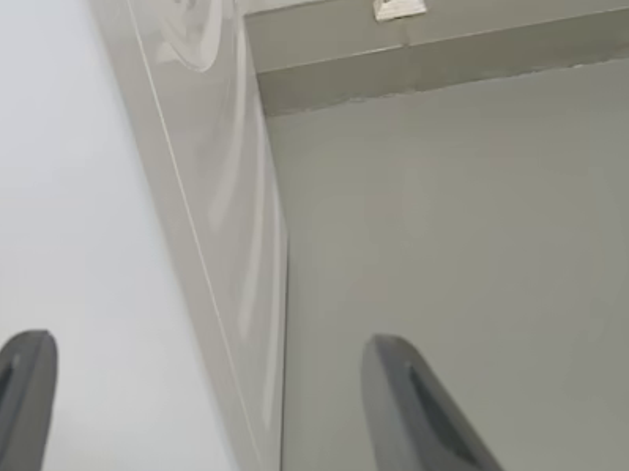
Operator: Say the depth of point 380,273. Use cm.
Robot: Approx. 75.6 cm.
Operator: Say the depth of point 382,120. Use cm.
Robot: Approx. 99.4 cm.
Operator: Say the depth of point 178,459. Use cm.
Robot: Approx. 42.9 cm.
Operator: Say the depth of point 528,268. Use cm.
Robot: Approx. 73.5 cm.
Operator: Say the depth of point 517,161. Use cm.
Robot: Approx. 87.7 cm.
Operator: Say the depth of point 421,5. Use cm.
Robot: Approx. 106.2 cm.
